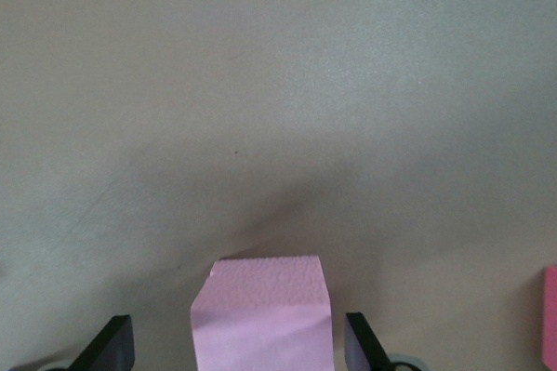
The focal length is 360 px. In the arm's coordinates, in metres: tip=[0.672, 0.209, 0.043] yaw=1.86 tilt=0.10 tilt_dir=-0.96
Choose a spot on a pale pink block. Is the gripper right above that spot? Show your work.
Pale pink block: at (259, 311)
Spot straight below the gripper: (239, 318)
Error right in the image ≈ 0.011 m
Error up in the image ≈ 0.012 m
Image right, in the arm's axes = (cos(yaw), sin(yaw)) = (cos(1.86), sin(1.86)) = (-0.285, 0.958)
Image up, in the arm's axes = (-sin(yaw), cos(yaw)) = (-0.958, -0.285)
Move = error right * image right + error up * image up = 0.011 * (-0.285, 0.958) + 0.012 * (-0.958, -0.285) = (-0.015, 0.007) m
Goal = tip + move = (0.672, 0.209) + (-0.015, 0.007) = (0.657, 0.216) m
Length of the move = sqrt((-0.015)^2 + 0.007^2) = 0.017 m
Lined up (within 0.02 m)? 0.017 < 0.02, so yes
